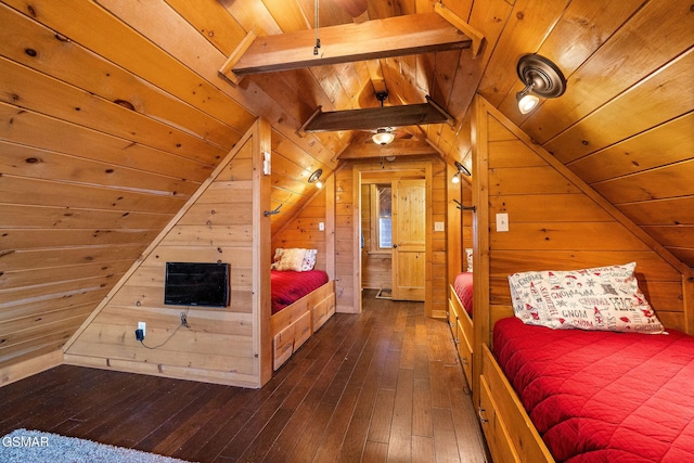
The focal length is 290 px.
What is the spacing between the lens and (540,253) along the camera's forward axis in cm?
169

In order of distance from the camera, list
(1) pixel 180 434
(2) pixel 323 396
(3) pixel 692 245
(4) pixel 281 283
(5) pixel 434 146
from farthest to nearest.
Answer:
(5) pixel 434 146
(4) pixel 281 283
(2) pixel 323 396
(1) pixel 180 434
(3) pixel 692 245

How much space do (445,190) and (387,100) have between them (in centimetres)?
138

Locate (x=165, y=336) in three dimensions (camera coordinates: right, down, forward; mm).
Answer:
(-1470, 851, 2326)

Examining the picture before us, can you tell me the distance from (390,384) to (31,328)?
8.99 ft

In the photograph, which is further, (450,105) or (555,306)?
(450,105)

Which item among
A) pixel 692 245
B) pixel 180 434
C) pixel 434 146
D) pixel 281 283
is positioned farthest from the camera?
pixel 434 146

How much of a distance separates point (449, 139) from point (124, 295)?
332 centimetres

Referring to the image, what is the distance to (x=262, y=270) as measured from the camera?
2.15 metres

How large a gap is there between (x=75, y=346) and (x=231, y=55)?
2.82 metres

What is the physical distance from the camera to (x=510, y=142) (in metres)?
1.72

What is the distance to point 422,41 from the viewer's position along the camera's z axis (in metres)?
1.39

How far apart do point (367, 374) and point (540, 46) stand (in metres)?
2.35

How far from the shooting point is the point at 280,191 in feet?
10.6

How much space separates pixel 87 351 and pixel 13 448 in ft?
3.59

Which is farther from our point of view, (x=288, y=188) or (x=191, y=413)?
(x=288, y=188)

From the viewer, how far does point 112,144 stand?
1.51 metres

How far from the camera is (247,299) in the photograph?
216cm

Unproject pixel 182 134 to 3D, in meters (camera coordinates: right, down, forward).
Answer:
(-1.01, -0.59, 1.76)

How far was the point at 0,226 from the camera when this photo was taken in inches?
58.3

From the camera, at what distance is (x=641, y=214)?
1448 mm

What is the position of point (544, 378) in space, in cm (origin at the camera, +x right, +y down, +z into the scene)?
(70, 52, 101)

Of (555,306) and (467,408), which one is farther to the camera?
(467,408)
